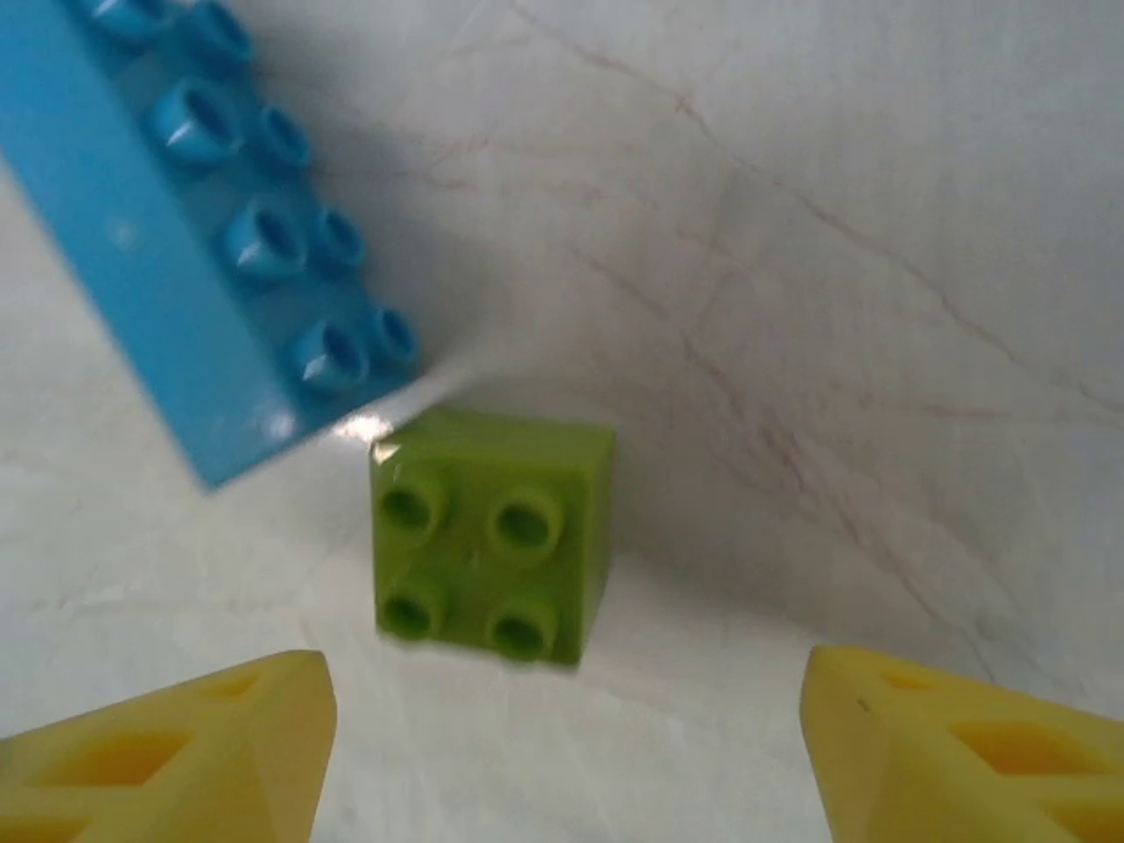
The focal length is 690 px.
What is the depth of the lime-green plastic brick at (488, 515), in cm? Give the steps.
True span ≈ 3.3 cm
Opposite edges: (473, 646), (500, 417)
Span in pixels = √((500 − 473)² + (646 − 417)²) = 231 px
Distance from the camera = focal length × true span ÷ span in pixels = 690 × 3.3 ÷ 231 = 9.9 cm
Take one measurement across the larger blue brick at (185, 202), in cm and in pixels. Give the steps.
True span ≈ 3.6 cm
Opposite edges: (73, 266), (304, 135)
Span in pixels = √((304 − 73)² + (266 − 135)²) = 266 px
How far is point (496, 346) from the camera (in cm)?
10.7
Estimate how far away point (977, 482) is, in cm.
9.6
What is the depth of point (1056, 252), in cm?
8.6
